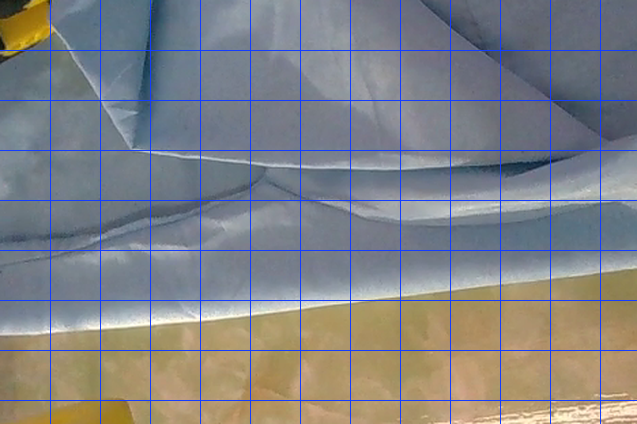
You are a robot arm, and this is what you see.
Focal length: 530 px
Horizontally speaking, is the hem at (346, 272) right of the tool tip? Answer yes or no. No
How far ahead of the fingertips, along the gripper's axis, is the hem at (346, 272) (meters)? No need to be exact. 0.16m
